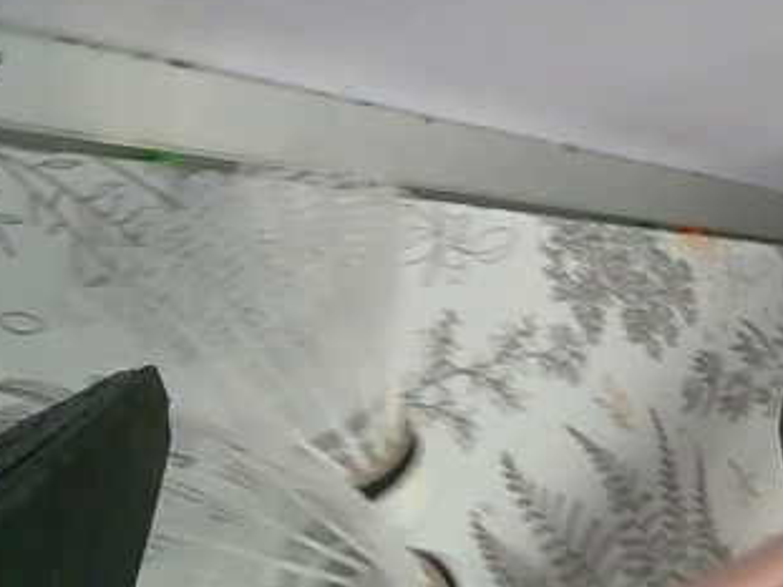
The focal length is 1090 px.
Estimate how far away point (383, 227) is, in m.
0.264
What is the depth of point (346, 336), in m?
0.249
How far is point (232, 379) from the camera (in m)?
0.224
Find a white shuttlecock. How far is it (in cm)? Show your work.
Location: (253, 296)
Edge pixels: (251, 172), (260, 444)
Apparent span = sqrt((260 - 251)**2 + (444 - 172)**2) = 272 px
Physical span ~ 5.9 cm
Depth = focal length * physical span / apparent span = 1090 * 5.9 / 272 = 23.6 cm
